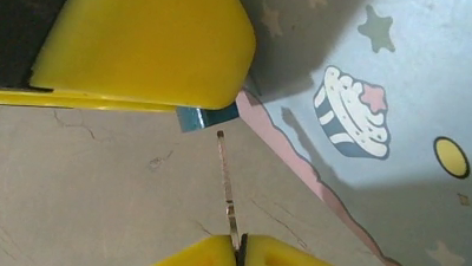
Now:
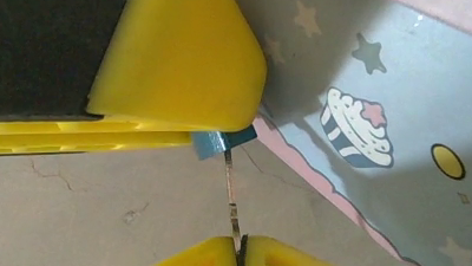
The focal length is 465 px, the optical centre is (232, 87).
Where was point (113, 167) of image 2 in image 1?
[137, 116]
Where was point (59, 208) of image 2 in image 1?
[83, 156]
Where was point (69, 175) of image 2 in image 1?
[92, 124]
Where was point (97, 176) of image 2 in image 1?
[121, 125]
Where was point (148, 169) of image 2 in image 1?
[172, 119]
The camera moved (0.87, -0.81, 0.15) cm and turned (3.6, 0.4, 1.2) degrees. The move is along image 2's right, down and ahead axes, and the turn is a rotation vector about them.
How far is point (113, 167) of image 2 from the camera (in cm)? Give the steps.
In image 1: (137, 116)
Lens distortion: small
With the camera's turn undone = (137, 116) rotated by (-3.6, -0.4, -1.2) degrees = (134, 148)
Parallax in x = 134 - 113 = 21 px
Pixels from centre = 134 - 232 = -98 px
Depth = (focal length * move right - pixels from centre * move ahead) / parallax = (465 * 0.87 - (-98) * 0.15) / 21 = (404.55 - (-14.7)) / 21 = 419.25 / 21 = 20.0 cm
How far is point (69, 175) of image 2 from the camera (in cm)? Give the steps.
In image 1: (92, 124)
Lens distortion: small
With the camera's turn undone = (92, 124) rotated by (-3.6, -0.4, -1.2) degrees = (89, 157)
Parallax in x = 89 - 69 = 20 px
Pixels from centre = 89 - 232 = -143 px
Depth = (focal length * move right - pixels from centre * move ahead) / parallax = (465 * 0.87 - (-143) * 0.15) / 20 = (404.55 - (-21.45)) / 20 = 426 / 20 = 21.3 cm
